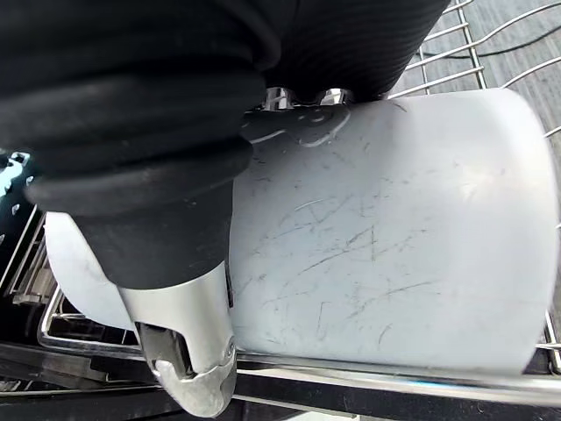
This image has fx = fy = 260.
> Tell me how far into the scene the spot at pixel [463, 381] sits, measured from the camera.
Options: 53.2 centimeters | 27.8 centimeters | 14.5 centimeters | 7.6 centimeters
7.6 centimeters
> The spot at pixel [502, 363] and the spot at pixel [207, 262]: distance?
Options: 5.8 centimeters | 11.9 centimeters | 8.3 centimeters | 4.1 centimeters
8.3 centimeters
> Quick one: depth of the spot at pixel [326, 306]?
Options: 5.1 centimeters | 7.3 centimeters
7.3 centimeters
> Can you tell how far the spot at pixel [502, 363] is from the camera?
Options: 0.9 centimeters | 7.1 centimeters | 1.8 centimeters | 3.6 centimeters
7.1 centimeters
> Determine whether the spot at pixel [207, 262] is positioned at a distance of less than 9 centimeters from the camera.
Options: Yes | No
Yes
